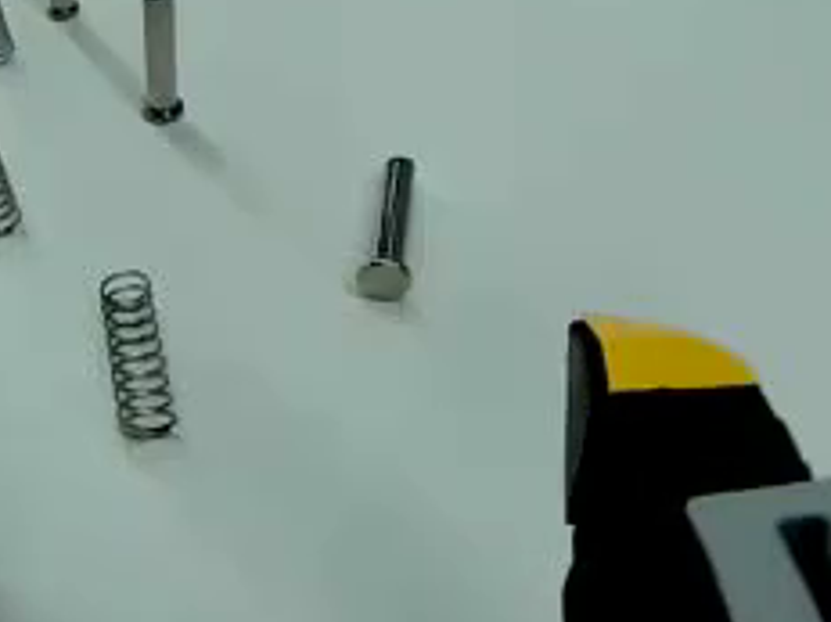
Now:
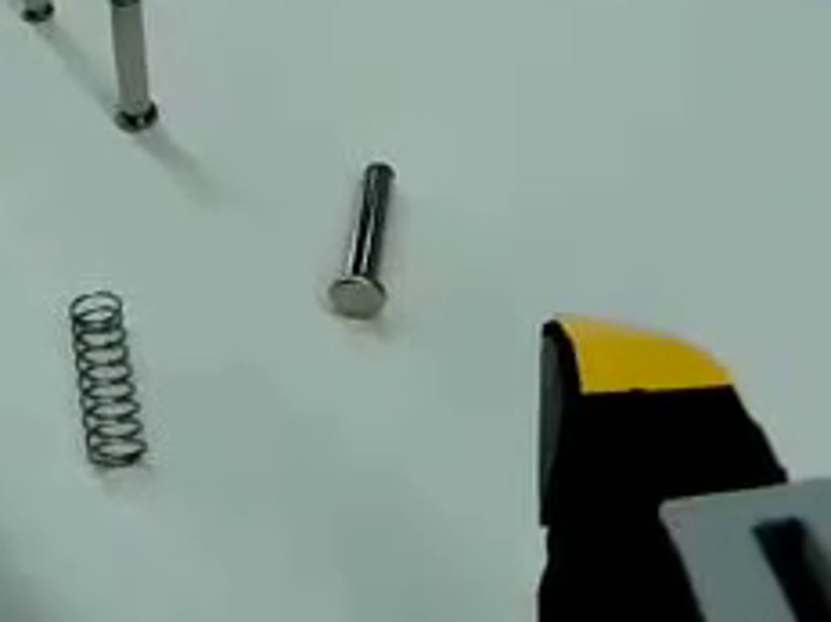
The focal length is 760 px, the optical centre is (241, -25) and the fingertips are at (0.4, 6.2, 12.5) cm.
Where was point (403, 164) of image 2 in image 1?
[424, 159]
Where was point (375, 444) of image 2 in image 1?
[399, 424]
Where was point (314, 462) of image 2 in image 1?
[339, 439]
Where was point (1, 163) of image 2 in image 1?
[36, 150]
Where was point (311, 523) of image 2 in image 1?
[335, 499]
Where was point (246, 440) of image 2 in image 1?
[272, 417]
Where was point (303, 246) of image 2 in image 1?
[327, 233]
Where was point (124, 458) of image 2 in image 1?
[154, 430]
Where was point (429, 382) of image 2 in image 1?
[450, 368]
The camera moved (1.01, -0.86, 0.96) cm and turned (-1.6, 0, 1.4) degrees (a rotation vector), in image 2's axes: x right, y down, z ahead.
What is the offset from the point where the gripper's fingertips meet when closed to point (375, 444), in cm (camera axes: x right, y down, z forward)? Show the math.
In image 1: (399, 424)
Lens distortion: too large to triangulate
Estimated depth ≈ 16.9 cm
Right of the camera ≈ 3.5 cm
Down from the camera ≈ 12.3 cm
From the fingertips = (right, down, depth) - fingertips = (3.5, 12.3, 16.9) - (0.4, 6.2, 12.5) = (3.1, 6.1, 4.4) cm
Between the fingers? no
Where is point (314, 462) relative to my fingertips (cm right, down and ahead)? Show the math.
In image 1: (339, 439)
Lens distortion: too large to triangulate
Estimated depth ≈ 16.5 cm
Right of the camera ≈ 1.9 cm
Down from the camera ≈ 12.5 cm
From the fingertips = (right, down, depth) - fingertips = (1.9, 12.5, 16.5) - (0.4, 6.2, 12.5) = (1.5, 6.3, 4.0) cm
Between the fingers? no
